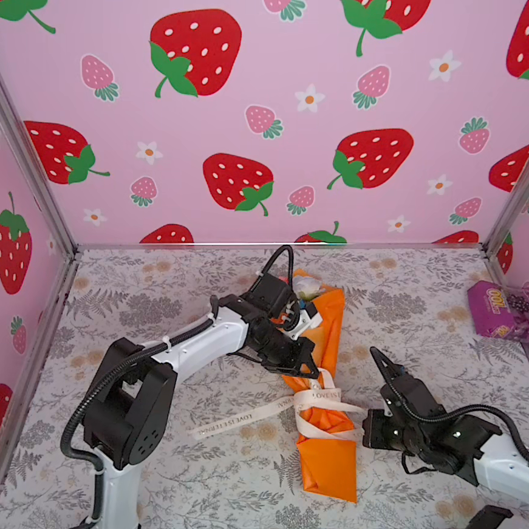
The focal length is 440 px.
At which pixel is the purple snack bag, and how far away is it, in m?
(508, 313), 1.021 m
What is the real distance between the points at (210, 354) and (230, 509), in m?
0.367
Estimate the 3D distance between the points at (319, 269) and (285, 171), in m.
0.277
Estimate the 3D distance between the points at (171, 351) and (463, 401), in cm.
69.6
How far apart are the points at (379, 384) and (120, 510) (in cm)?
59.2
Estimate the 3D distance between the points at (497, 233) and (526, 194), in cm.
14.6
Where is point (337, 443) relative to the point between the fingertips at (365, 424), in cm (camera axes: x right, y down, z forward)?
-6.0, 2.7, -3.1
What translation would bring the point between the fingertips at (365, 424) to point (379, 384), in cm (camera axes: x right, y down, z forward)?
5.8, -5.3, 11.2
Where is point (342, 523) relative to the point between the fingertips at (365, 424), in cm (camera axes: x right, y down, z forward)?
-5.7, 15.9, -6.5
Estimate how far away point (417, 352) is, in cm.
102.7
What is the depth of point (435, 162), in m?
1.086
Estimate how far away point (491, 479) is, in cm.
56.5
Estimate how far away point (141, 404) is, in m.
0.508
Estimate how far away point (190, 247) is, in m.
1.270
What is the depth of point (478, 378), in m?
0.986
